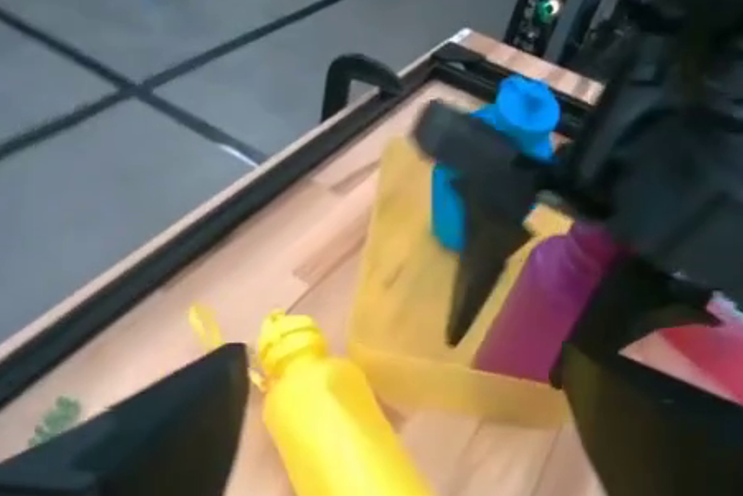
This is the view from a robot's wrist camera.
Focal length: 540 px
### Is the blue bottle at column 523, row 112 to the left of the robot's fingers? True or false?
False.

### Quick check: if the gripper pushes 3.7 inches straight ahead, do the fingertips stop short of the purple bottle at column 570, row 259? True or false?
True.

### Horizontally in the photo, is the path from the purple bottle at column 570, row 259 to the yellow tray at column 424, row 376 to the right or to the left?
left

### In the image, to move the purple bottle at column 570, row 259 to the yellow tray at column 424, row 376, is the direction down or up?
down

### To get the blue bottle at column 523, row 112 onto the yellow tray at column 424, row 376, is the required image direction down or up?
down

